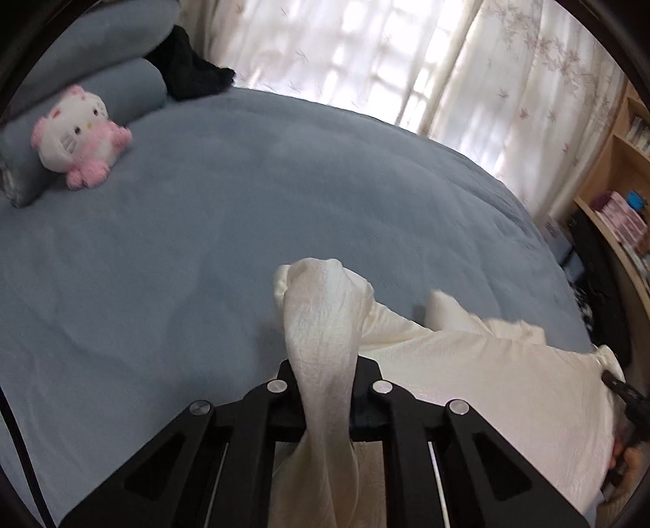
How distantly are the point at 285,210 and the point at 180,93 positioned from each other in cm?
71.2

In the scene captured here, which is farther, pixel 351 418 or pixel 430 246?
pixel 430 246

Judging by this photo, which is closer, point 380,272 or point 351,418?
point 351,418

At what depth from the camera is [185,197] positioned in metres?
0.314

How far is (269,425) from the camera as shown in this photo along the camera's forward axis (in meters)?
0.063

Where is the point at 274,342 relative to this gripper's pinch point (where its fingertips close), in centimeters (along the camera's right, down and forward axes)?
(-4.6, 2.8, 9.7)

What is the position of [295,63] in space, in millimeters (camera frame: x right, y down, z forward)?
(-118, -885, 760)

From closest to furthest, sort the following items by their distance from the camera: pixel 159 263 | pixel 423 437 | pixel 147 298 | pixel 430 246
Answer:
pixel 423 437 → pixel 147 298 → pixel 159 263 → pixel 430 246

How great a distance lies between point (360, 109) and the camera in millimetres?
914

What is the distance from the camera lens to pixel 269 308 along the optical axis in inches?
9.79

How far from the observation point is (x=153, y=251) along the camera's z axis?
248mm

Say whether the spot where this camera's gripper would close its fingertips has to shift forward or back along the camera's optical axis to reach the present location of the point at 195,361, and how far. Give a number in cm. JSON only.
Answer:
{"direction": "forward", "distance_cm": 6.1}

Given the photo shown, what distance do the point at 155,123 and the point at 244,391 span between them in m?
0.662

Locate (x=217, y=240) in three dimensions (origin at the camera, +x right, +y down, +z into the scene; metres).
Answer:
(-0.128, -0.043, 0.284)

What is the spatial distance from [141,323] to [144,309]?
1.6cm

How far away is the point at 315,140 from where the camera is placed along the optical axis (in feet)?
1.750

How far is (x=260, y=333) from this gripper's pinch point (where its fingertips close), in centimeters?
11.7

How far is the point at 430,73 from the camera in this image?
71.6 cm

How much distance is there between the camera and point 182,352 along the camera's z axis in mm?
192

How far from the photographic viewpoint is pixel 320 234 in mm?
334

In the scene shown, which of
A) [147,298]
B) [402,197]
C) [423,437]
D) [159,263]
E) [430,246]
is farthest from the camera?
[402,197]

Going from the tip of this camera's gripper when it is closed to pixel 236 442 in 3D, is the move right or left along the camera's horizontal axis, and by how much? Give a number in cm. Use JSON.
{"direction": "left", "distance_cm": 2.2}

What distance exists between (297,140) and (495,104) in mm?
951

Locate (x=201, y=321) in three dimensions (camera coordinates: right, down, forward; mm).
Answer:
(-117, 44, 218)

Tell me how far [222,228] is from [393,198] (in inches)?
12.36

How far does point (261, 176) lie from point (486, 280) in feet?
1.413
